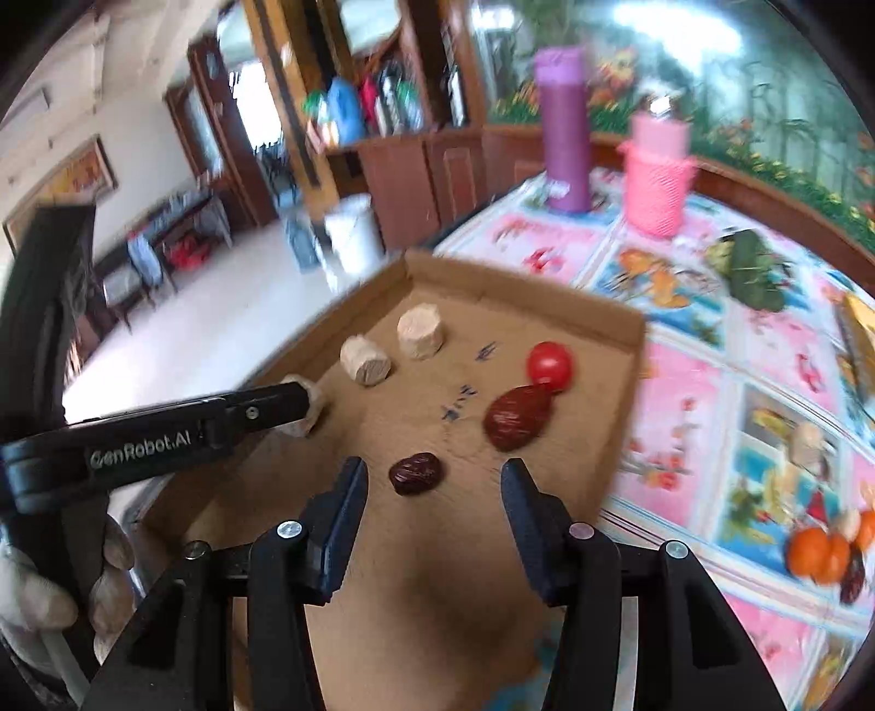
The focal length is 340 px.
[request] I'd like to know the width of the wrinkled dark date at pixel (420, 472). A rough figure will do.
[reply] 0.03 m
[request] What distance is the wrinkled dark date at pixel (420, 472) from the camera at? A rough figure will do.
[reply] 0.16 m
